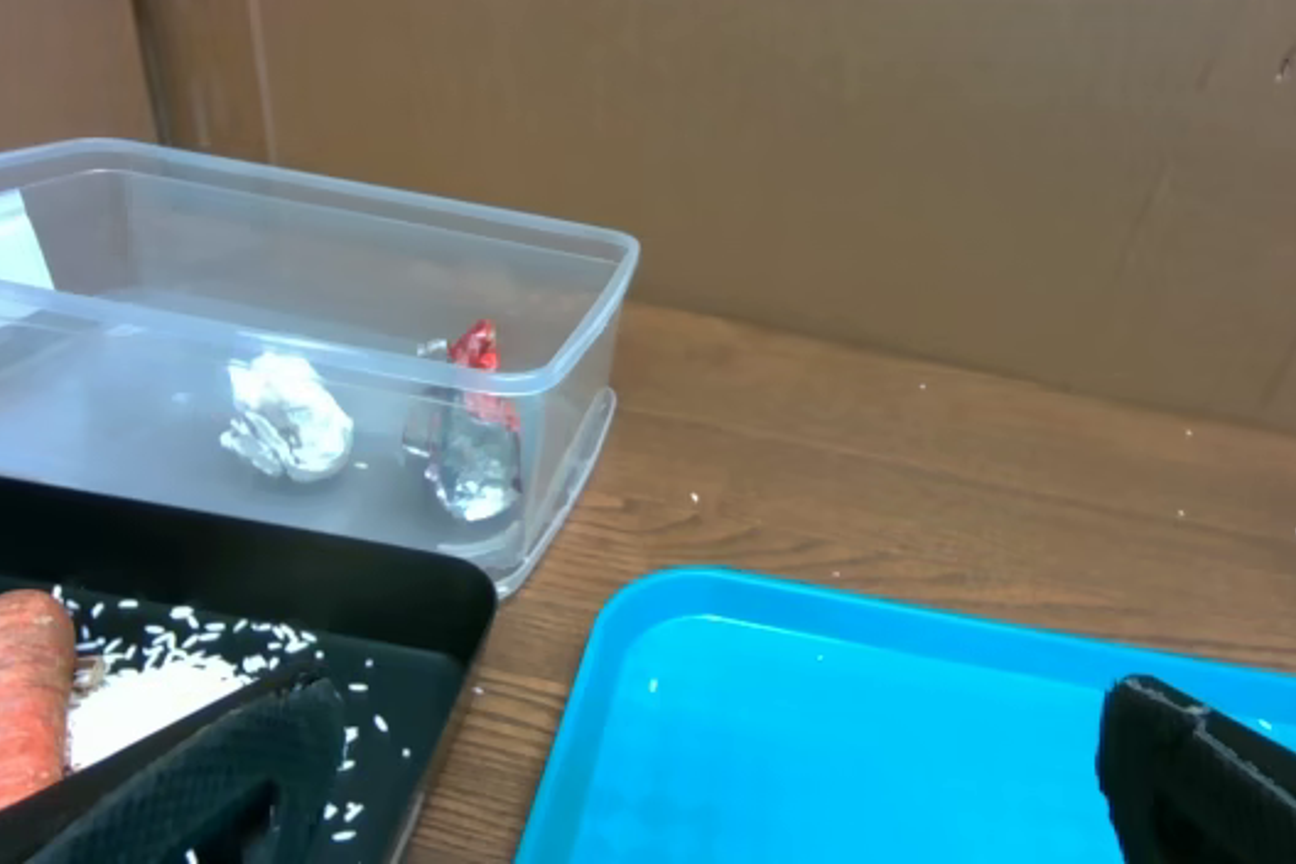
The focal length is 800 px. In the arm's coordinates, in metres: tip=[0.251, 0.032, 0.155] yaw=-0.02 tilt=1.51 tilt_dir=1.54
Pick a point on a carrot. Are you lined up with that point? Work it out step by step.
Carrot: pixel (15, 641)
Going straight down, the gripper lands: below the picture
Error right in the picture ≈ -0.195 m
Error up in the picture ≈ 0.110 m
Picture right, in the arm's axes = (cos(yaw), sin(yaw)) = (cos(-0.02), sin(-0.02)) = (1.000, -0.020)
Picture up, in the arm's axes = (-sin(yaw), cos(yaw)) = (0.020, 1.000)
Move = error right × picture right + error up × picture up = -0.195 × (1.000, -0.020) + 0.110 × (0.020, 1.000) = (-0.193, 0.114) m
Target = tip + move = (0.251, 0.032) + (-0.193, 0.114) = (0.058, 0.146) m
Distance to move = √((-0.193)² + 0.114²) = 0.224 m
Lined up (within 0.02 m)? 0.224 ≥ 0.02, so no
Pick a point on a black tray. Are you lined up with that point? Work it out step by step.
Black tray: pixel (396, 605)
Going straight down, the gripper lands: below the picture
Error right in the picture ≈ -0.095 m
Error up in the picture ≈ 0.153 m
Picture right, in the arm's axes = (cos(yaw), sin(yaw)) = (cos(-0.02), sin(-0.02)) = (1.000, -0.020)
Picture up, in the arm's axes = (-sin(yaw), cos(yaw)) = (0.020, 1.000)
Move = error right × picture right + error up × picture up = -0.095 × (1.000, -0.020) + 0.153 × (0.020, 1.000) = (-0.092, 0.155) m
Target = tip + move = (0.251, 0.032) + (-0.092, 0.155) = (0.159, 0.187) m
Distance to move = √((-0.092)² + 0.155²) = 0.180 m
Lined up (within 0.02 m)? 0.180 ≥ 0.02, so no
